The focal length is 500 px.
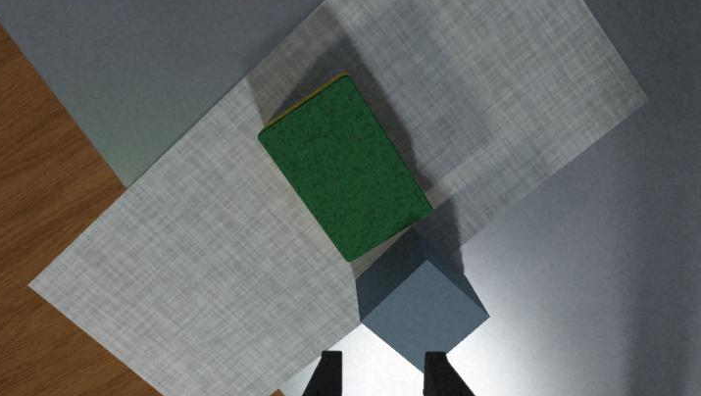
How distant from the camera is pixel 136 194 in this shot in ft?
1.227

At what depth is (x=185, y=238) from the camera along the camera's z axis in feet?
1.267

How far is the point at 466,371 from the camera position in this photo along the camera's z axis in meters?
0.437

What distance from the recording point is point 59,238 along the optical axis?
1.128 meters

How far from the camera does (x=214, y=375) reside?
42.4 centimetres

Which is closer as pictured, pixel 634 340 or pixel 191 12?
pixel 191 12

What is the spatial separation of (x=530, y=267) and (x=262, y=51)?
27.1cm

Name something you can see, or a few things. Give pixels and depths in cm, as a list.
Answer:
- block [418, 300]: 33.9 cm
- sponge [344, 168]: 33.4 cm

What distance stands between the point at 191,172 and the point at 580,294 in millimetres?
332

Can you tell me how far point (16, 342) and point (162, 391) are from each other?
1.036 meters

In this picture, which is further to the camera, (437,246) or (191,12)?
(437,246)

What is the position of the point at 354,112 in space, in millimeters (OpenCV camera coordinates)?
(2, -56, 323)

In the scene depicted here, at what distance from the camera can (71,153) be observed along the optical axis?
1.072m

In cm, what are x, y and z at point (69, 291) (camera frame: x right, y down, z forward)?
(-22.7, 7.6, 39.5)

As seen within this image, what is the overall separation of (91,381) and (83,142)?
2.038ft

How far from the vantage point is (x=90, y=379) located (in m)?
1.242

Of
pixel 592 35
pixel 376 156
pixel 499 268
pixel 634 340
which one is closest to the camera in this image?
pixel 376 156

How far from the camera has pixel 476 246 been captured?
0.402m
